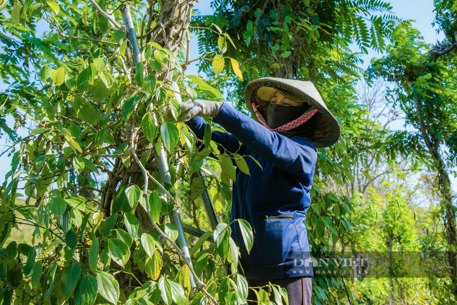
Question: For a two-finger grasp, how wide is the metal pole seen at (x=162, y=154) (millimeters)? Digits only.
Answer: 34

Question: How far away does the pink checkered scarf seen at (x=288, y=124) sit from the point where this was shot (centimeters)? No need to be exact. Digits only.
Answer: 220

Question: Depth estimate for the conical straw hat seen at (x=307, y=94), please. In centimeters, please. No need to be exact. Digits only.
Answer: 212

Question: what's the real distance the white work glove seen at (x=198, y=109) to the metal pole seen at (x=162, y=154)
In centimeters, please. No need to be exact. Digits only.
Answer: 21

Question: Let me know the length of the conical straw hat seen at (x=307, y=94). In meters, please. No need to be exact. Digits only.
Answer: 0.47

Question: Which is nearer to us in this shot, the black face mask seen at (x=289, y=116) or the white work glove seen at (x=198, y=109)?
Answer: white work glove

